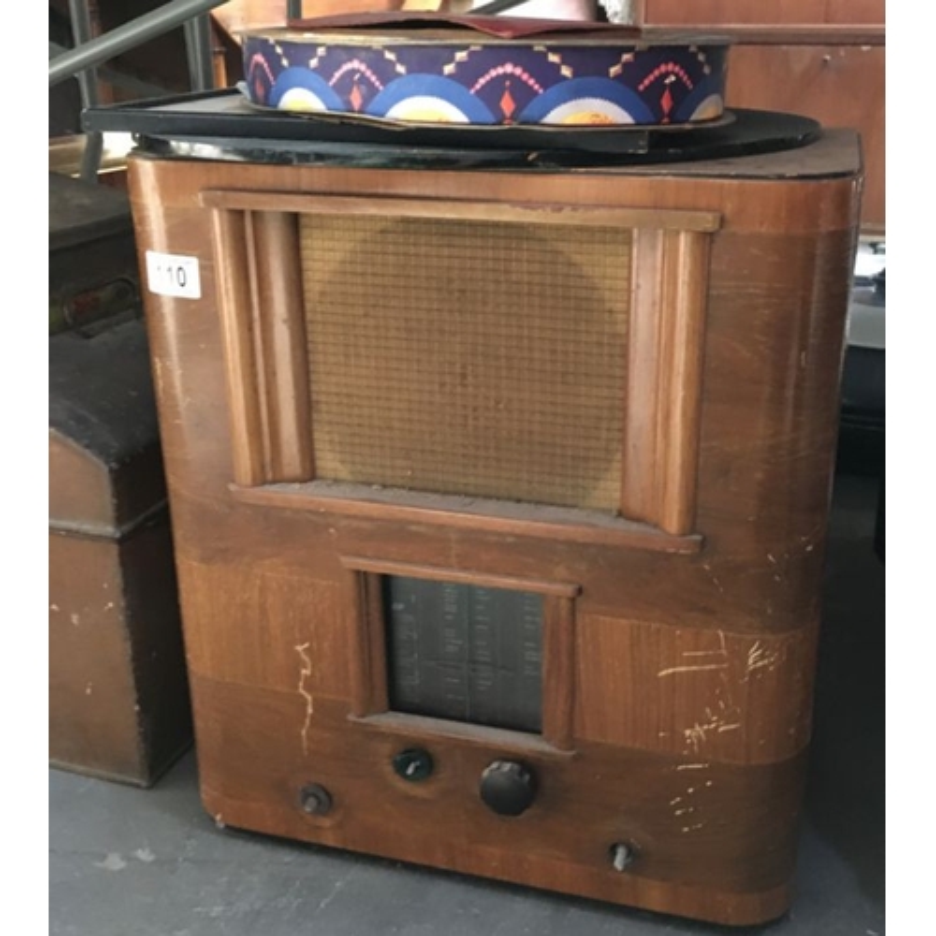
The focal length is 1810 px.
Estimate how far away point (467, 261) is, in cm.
119.6
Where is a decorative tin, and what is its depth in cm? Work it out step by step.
Pixel: (487, 72)
Endpoints: (244, 60), (723, 79)
Apparent size = sqrt((723 - 244)^2 + (79 - 60)^2) = 479 px
Physical size: about 30.3 cm
Distance from the camera = focal length * physical size / apparent size = 1810 * 30.3 / 479 = 114.5 cm
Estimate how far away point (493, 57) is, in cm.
112.5
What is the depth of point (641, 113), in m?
1.144
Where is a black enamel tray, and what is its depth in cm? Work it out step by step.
Pixel: (431, 145)
Endpoints: (83, 122), (813, 139)
Apparent size = sqrt((813 - 83)^2 + (139 - 122)^2) = 730 px
Physical size: about 47.7 cm
Distance from the camera = focal length * physical size / apparent size = 1810 * 47.7 / 730 = 118.3 cm
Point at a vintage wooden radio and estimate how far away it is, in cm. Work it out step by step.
Pixel: (502, 485)
Endpoints: (395, 131), (631, 901)
Apparent size = sqrt((631 - 395)^2 + (901 - 131)^2) = 805 px
Physical size: about 54.8 cm
Distance from the camera = focal length * physical size / apparent size = 1810 * 54.8 / 805 = 123.2 cm
